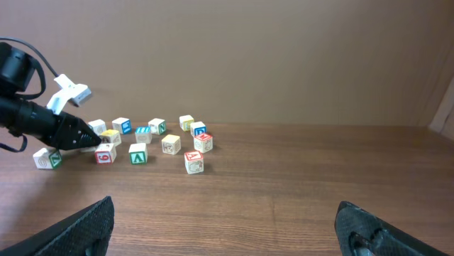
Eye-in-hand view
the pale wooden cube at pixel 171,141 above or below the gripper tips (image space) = above
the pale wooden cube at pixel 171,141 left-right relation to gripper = left
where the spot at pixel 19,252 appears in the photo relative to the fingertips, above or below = below
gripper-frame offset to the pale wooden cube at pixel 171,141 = left: 4.5 inches; down: 6.2 inches; forward: 14.0 inches
